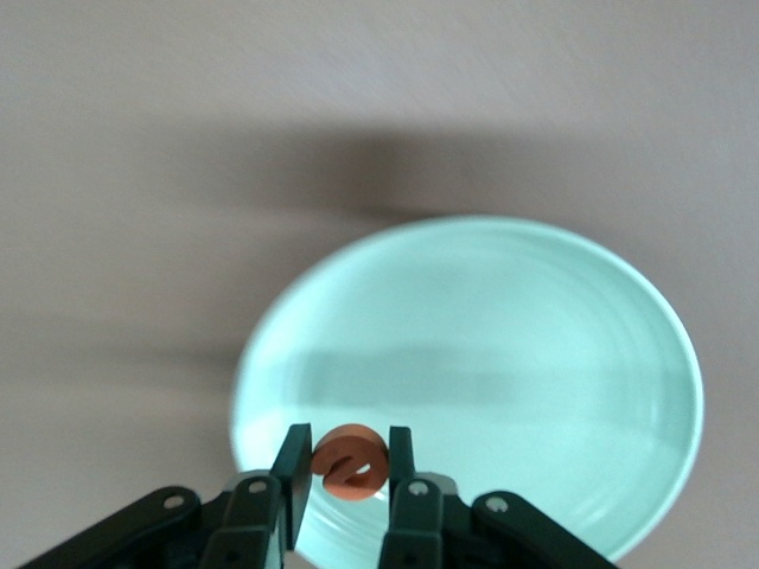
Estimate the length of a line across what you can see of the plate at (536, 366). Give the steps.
Physical size ≈ 18.4 cm
Opposite edges: (265, 315), (701, 421)
Size in the image = √((701 − 265)² + (421 − 315)²) = 449 px
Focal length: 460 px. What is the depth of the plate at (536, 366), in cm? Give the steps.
Distance from the camera = focal length × physical size ÷ size in the image = 460 × 18.4 ÷ 449 = 18.9 cm
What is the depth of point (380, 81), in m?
0.172
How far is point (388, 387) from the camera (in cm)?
21.1
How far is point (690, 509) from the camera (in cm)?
23.5
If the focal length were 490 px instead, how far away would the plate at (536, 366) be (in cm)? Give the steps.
Distance from the camera = focal length × physical size ÷ size in the image = 490 × 18.4 ÷ 449 = 20.1 cm
